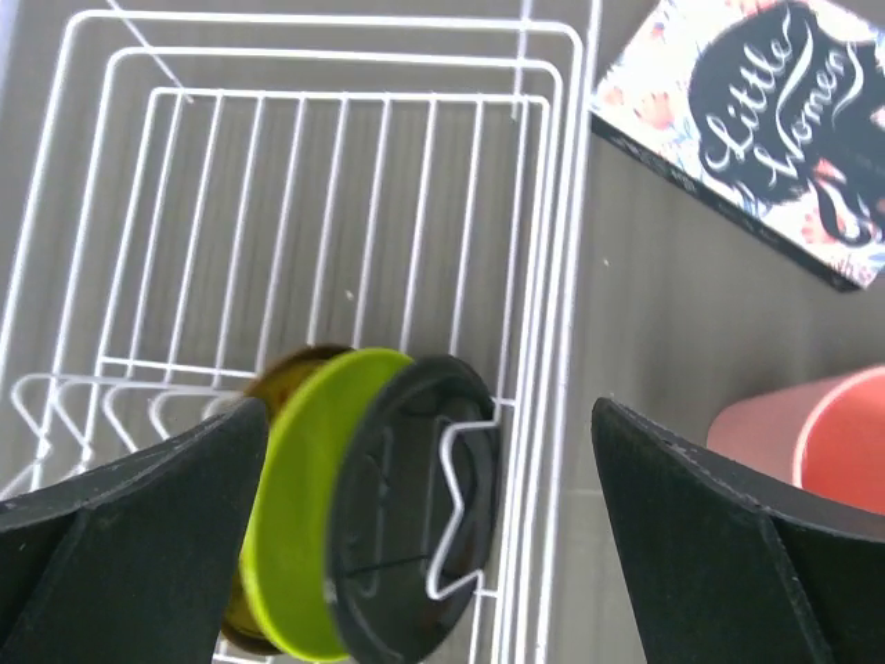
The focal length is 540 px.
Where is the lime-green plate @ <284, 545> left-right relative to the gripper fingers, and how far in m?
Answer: For the lime-green plate @ <284, 545>: 0.063 meters to the left.
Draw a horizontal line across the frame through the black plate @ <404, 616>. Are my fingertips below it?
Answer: No.
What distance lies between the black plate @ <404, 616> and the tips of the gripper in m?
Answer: 0.153 meters away.
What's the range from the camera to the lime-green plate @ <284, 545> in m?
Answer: 0.227 meters or so.
